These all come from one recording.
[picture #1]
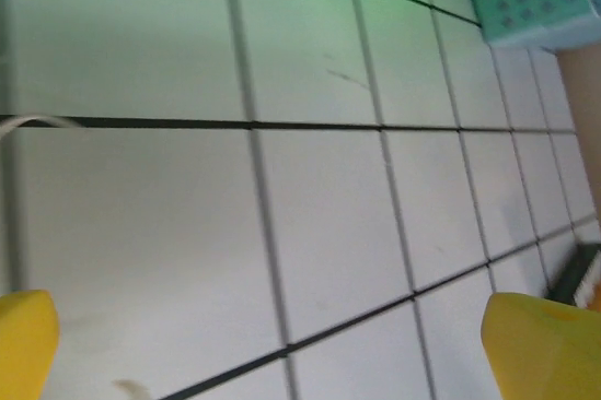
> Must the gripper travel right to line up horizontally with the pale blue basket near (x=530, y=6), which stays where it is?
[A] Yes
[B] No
A
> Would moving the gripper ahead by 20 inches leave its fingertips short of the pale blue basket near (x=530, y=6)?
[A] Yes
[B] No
B
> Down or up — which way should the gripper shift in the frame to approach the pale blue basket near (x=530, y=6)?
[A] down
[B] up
B
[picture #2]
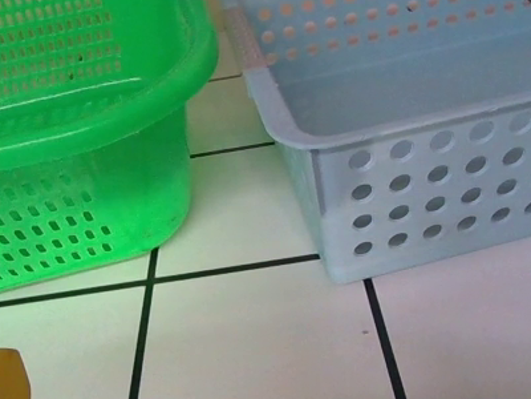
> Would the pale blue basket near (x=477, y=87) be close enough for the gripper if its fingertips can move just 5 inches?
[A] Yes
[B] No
B
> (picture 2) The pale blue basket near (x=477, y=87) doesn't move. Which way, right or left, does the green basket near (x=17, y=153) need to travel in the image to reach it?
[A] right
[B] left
A
